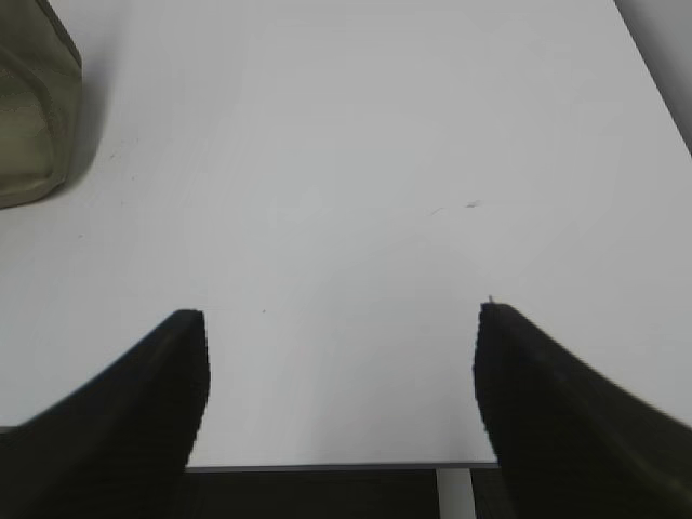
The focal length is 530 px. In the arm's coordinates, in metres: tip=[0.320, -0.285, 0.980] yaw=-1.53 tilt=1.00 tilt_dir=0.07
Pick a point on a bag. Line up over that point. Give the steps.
Bag: pixel (39, 56)
Going straight down, the gripper lands at: (359, 482)
Error right in the picture ≈ -0.205 m
Error up in the picture ≈ 0.260 m
Picture right, in the arm's axes = (cos(yaw), sin(yaw)) = (cos(-1.53), sin(-1.53)) = (0.041, -0.999)
Picture up, in the arm's axes = (-sin(yaw), cos(yaw)) = (0.999, 0.041)
Move = error right × picture right + error up × picture up = -0.205 × (0.041, -0.999) + 0.260 × (0.999, 0.041) = (0.251, 0.215) m
New position = tip + move = (0.320, -0.285) + (0.251, 0.215) = (0.571, -0.070) m
Length of the move = √(0.251² + 0.215²) = 0.330 m
Lined up to begin with (within 0.02 m)? 0.330 ≥ 0.02, so no
